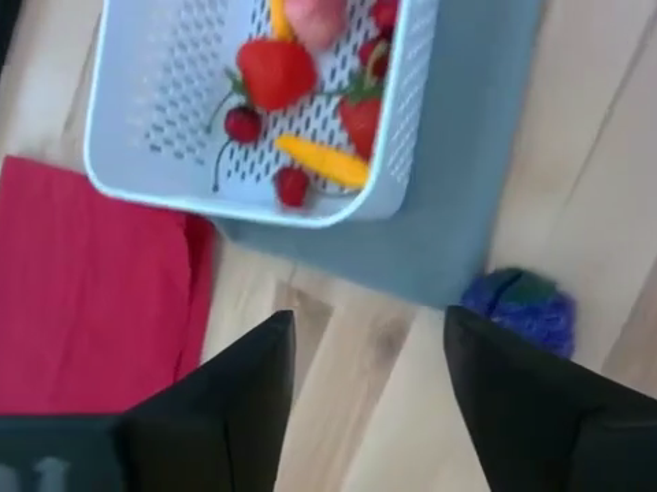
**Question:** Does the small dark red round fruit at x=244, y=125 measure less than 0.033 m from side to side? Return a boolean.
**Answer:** true

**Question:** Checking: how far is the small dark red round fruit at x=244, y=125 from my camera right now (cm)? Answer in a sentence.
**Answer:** The distance between the lens and the small dark red round fruit at x=244, y=125 is 26.1 cm.

